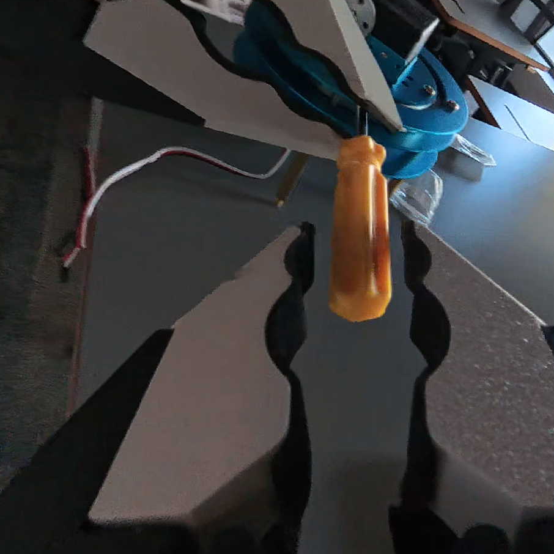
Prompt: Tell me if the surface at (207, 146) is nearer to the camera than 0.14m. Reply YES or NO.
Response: NO

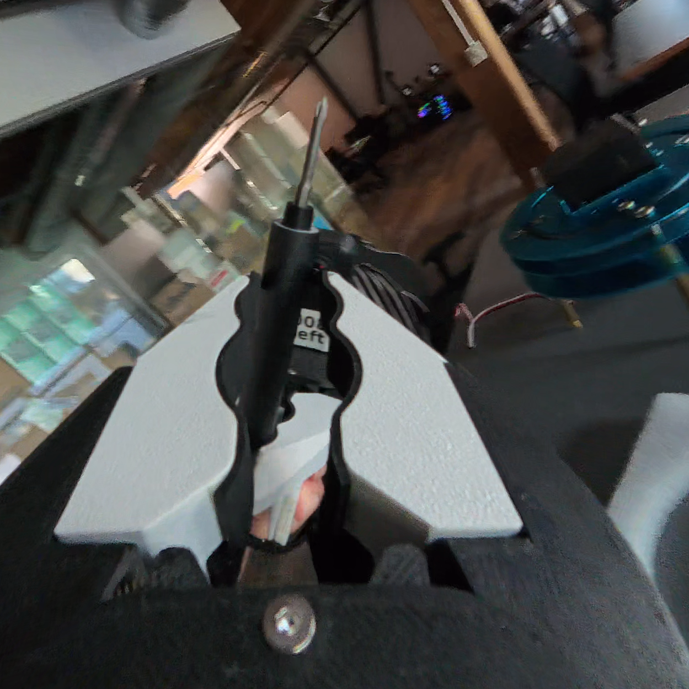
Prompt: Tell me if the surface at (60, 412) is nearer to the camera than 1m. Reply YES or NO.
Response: NO

